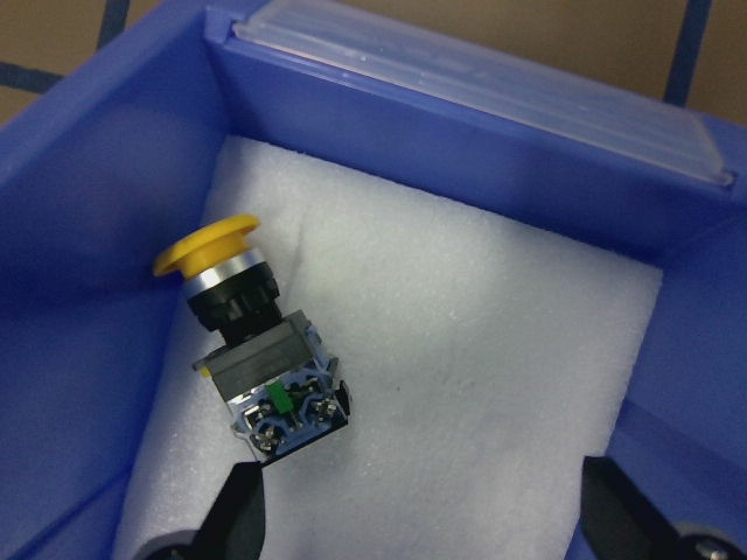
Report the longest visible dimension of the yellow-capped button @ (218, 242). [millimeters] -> about 42 mm
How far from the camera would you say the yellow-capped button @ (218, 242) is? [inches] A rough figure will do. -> about 7 in
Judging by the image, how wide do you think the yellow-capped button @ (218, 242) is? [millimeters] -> about 13 mm
